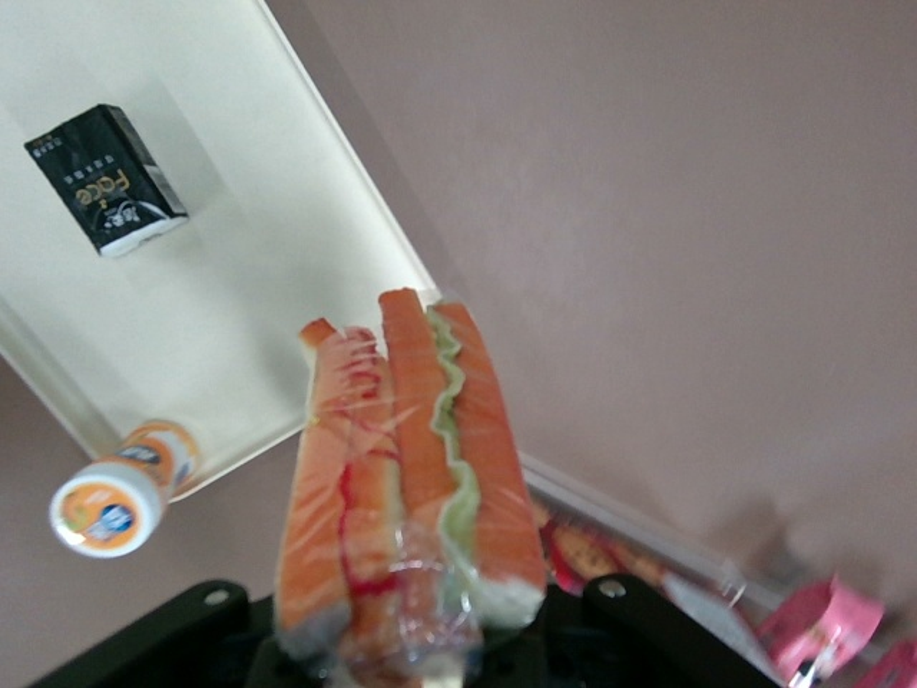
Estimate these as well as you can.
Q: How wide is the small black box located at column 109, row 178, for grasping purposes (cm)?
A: From the image, the width of the small black box located at column 109, row 178 is estimated at 5.6 centimeters.
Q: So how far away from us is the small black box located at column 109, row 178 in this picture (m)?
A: The camera sees the small black box located at column 109, row 178 at a depth of 0.316 meters.
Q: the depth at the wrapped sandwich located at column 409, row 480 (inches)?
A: The wrapped sandwich located at column 409, row 480 has a depth from the camera of 3.7 inches.
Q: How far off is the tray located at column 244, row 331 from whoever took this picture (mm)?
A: The depth of the tray located at column 244, row 331 is 380 millimeters.
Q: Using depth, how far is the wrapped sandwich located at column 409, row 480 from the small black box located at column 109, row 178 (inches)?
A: Going straight from the wrapped sandwich located at column 409, row 480 to the small black box located at column 109, row 178 covers 12.5 inches.
